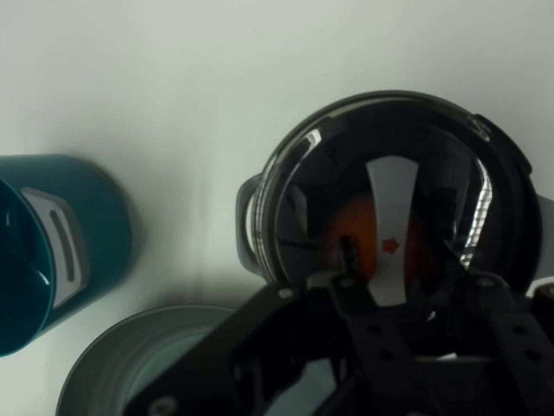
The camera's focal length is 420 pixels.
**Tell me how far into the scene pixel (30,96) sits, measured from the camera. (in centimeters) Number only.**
31.5

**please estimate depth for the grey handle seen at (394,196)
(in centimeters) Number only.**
15.5

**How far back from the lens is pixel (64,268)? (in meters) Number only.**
0.233

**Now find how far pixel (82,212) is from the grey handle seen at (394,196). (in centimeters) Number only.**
18.3

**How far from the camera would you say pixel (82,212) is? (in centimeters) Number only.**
25.3

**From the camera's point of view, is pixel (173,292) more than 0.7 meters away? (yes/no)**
no

